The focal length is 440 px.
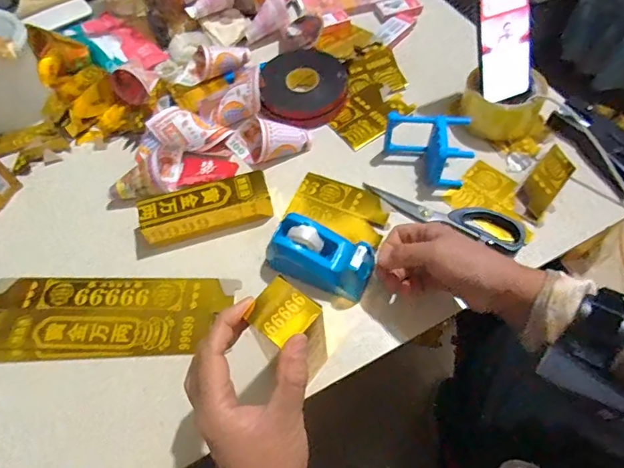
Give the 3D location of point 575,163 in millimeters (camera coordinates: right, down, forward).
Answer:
(336, -90, 556)

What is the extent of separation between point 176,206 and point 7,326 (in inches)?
8.58

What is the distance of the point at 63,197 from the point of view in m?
0.57

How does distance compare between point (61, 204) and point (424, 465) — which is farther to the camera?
point (424, 465)

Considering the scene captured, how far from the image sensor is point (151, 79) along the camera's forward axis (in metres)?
0.66

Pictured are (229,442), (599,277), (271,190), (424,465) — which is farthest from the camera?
(599,277)

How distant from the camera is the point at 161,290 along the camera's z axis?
1.602 ft

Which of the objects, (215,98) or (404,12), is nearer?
(215,98)

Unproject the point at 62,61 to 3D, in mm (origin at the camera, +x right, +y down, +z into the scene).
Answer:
(-353, -244, 621)

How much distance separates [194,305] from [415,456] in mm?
634

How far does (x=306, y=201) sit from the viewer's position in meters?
0.54

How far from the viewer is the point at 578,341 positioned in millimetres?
340

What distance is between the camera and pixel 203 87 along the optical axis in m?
0.64

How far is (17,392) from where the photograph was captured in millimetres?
436

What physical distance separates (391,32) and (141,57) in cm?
38.8

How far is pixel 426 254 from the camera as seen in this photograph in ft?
1.28

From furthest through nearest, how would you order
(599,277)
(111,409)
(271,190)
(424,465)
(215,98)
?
(599,277), (424,465), (215,98), (271,190), (111,409)

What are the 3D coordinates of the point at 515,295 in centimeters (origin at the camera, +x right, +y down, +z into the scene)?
(16.9, 5.1, 36.1)

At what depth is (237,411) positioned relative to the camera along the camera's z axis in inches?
11.42

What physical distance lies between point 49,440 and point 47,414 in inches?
0.94

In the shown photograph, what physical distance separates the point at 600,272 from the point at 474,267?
0.81m

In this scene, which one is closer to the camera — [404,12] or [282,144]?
[282,144]

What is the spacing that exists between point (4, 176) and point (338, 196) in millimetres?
413
